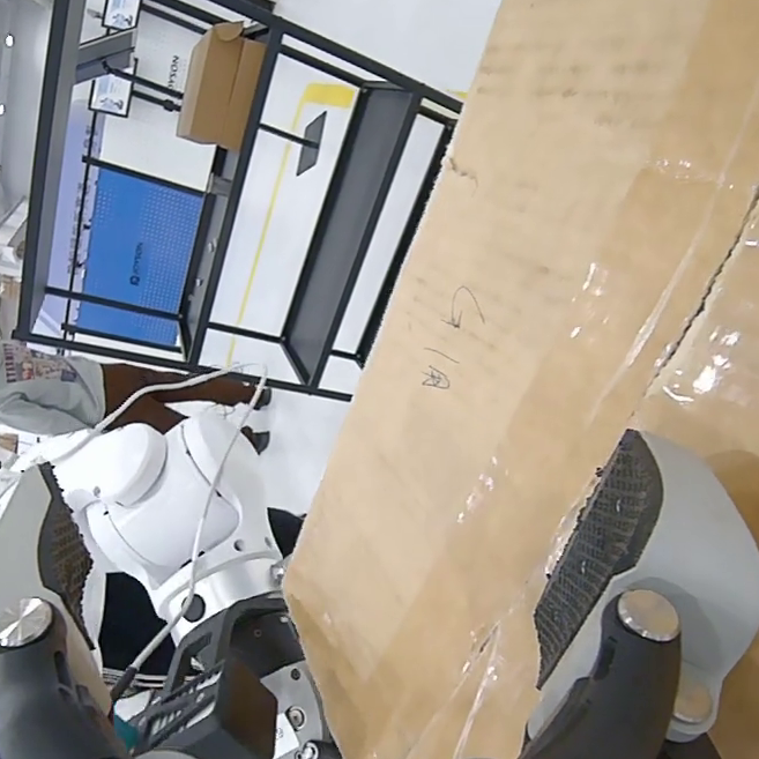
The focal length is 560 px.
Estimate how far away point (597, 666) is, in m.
0.069
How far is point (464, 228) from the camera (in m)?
0.178
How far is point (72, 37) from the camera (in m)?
1.002
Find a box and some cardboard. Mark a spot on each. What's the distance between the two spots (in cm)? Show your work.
Box: at (223, 68), depth ~ 107.9 cm
Cardboard: at (649, 224), depth ~ 11.9 cm
Gap in the image plane ~ 73.4 cm
Depth gap = 107.9 - 11.9 = 96.0 cm
Total distance = sqrt(gap in the image plane**2 + depth gap**2) = sqrt(73.4**2 + 96.0**2) = 120.8 cm
